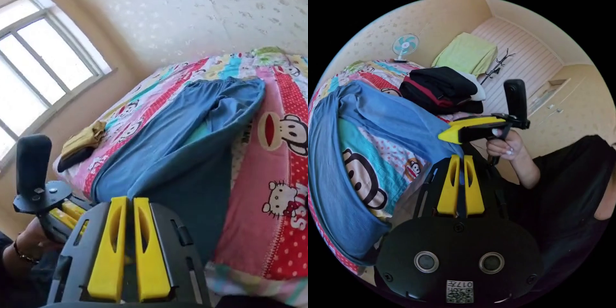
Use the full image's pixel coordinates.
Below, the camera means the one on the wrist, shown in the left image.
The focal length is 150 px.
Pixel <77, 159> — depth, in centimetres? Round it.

about 81 cm

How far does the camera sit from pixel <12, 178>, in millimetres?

about 1213 mm

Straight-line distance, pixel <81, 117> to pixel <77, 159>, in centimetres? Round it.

about 115 cm

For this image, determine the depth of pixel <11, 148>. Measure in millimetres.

about 1256 mm

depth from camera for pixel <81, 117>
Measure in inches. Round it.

about 69 in

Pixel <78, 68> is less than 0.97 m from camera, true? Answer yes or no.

no

